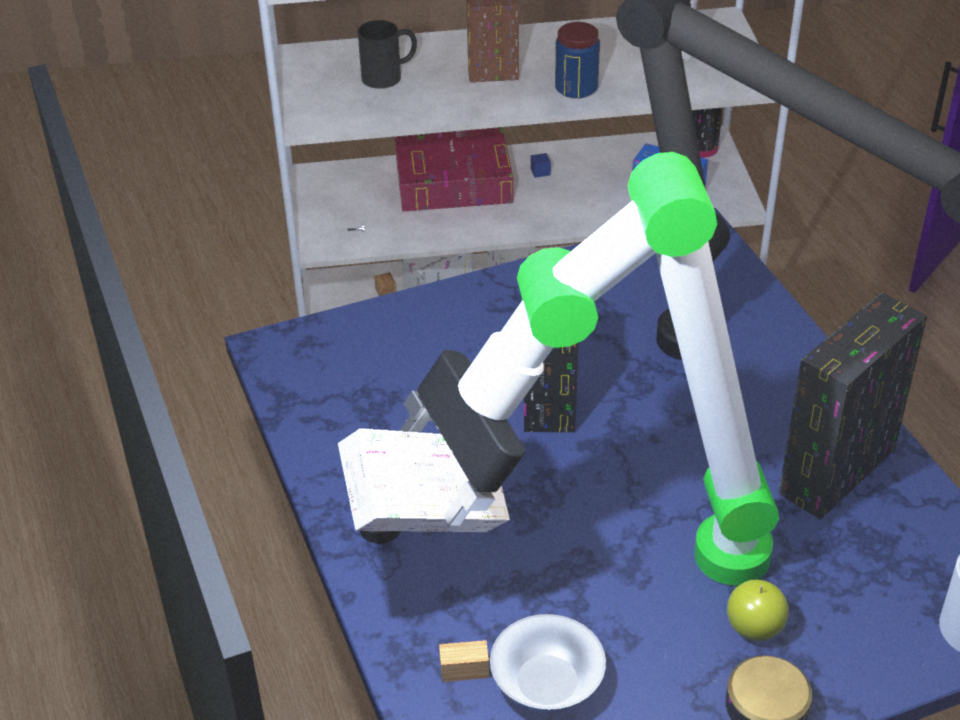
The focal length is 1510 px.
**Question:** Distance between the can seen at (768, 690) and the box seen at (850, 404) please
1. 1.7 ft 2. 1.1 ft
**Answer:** 2

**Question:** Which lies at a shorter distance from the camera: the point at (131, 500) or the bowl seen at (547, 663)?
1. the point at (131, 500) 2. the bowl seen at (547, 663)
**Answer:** 2

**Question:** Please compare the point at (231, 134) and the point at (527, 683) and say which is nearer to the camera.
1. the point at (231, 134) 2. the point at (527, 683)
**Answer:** 2

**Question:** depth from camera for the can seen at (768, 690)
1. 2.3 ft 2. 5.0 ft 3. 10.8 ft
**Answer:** 2

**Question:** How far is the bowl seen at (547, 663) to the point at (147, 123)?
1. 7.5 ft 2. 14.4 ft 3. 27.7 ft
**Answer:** 1

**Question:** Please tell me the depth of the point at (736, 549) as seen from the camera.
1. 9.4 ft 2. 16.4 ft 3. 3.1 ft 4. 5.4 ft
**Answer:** 4

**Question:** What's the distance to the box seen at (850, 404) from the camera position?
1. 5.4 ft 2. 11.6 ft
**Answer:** 1

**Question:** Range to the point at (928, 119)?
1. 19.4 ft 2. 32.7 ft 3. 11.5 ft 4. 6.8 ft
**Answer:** 3

